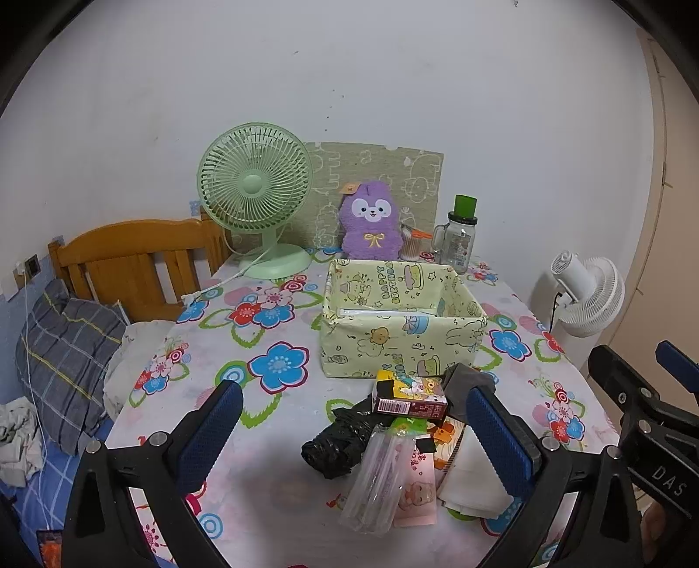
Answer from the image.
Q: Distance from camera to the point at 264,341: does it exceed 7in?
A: yep
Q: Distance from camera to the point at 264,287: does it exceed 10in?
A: yep
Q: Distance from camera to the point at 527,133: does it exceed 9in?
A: yep
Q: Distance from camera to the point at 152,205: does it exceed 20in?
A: yep
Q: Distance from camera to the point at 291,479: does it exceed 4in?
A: yep
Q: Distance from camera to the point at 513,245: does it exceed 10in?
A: yep
